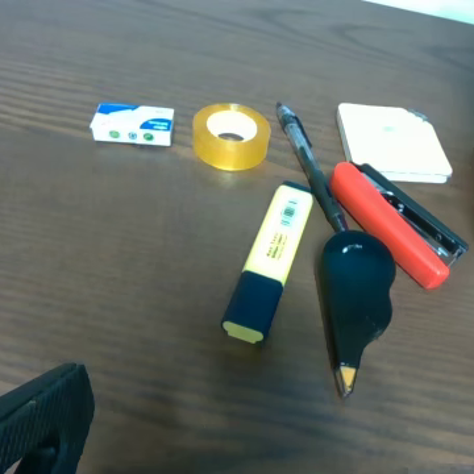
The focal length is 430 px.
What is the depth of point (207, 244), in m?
0.260
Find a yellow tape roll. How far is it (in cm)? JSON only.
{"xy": [231, 127], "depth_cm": 31.1}
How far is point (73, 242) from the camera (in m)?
0.244
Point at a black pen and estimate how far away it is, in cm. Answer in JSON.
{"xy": [289, 120], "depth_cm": 33.6}
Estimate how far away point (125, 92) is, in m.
0.337
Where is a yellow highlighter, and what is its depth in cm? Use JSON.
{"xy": [248, 317], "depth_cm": 21.7}
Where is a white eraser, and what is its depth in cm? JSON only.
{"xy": [125, 124], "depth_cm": 29.3}
